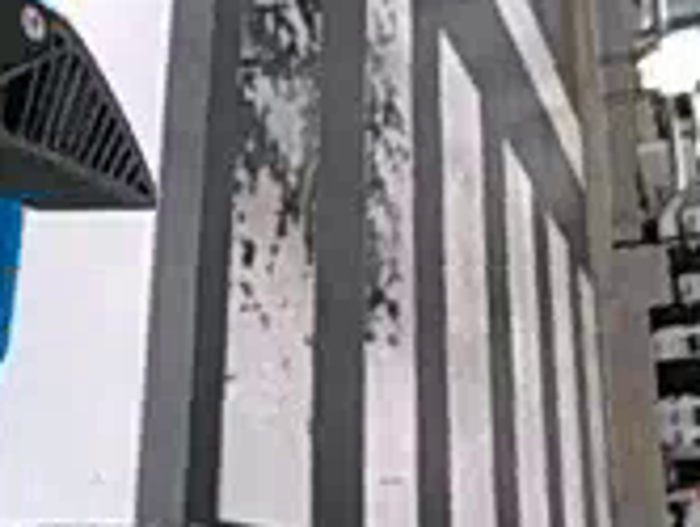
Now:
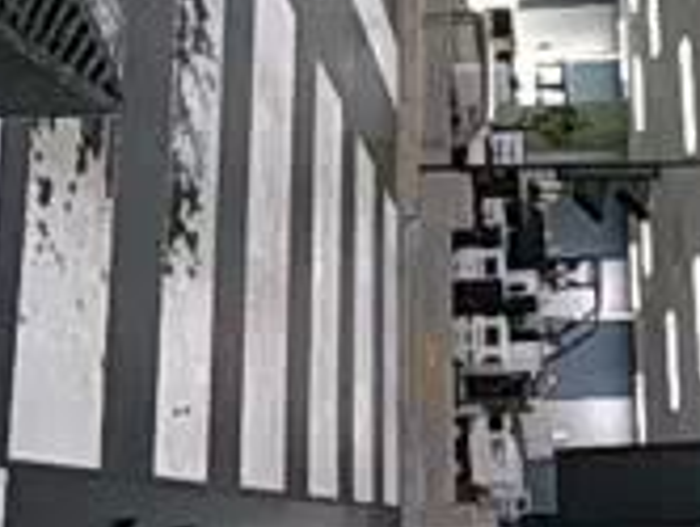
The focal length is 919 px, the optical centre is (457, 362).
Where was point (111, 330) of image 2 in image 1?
[317, 395]
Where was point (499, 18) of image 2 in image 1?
[680, 101]
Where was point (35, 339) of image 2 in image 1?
[243, 400]
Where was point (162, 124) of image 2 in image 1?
[358, 193]
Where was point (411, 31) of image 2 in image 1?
[593, 112]
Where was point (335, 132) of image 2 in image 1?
[525, 218]
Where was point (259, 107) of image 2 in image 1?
[450, 175]
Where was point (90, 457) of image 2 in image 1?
[301, 523]
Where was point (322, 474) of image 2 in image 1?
out of view
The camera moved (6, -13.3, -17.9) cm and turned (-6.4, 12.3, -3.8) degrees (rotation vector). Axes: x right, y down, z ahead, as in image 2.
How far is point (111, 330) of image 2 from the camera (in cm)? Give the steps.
Same point in image 1: (317, 395)
Lens distortion: small
With the camera's turn undone = (317, 395) rotated by (6.4, -12.3, 3.8) degrees = (106, 274)
Disparity in y = 274 − 330 = -56 px
Pixels from centre = 274 − 362 = -88 px
Depth = (focal length × move down − pixels from centre × move ahead) / disparity = (919 × (-13.3) − (-88) × (-17.9)) / (-56) = (-12222.7 − 1575.2) / (-56) = -13797.9 / (-56) = 246.4 cm
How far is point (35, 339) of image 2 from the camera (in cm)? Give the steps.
Same point in image 1: (243, 400)
Lens distortion: small
With the camera's turn undone = (243, 400) rotated by (6.4, -12.3, 3.8) degrees = (21, 273)
Disparity in y = 273 − 339 = -66 px
Pixels from centre = 273 − 362 = -89 px
Depth = (focal length × move down − pixels from centre × move ahead) / disparity = (919 × (-13.3) − (-89) × (-17.9)) / (-66) = (-12222.7 − 1593.1) / (-66) = -13815.8 / (-66) = 209.3 cm
